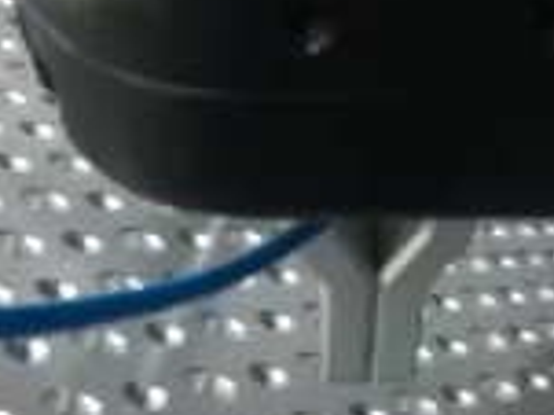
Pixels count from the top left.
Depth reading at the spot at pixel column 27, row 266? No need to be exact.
19 centimeters
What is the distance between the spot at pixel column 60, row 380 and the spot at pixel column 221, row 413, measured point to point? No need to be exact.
3 centimeters
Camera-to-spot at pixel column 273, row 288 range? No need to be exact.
23 centimeters
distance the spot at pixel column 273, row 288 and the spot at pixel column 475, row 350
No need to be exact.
5 centimeters
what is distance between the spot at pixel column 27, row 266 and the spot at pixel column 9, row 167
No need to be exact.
4 centimeters
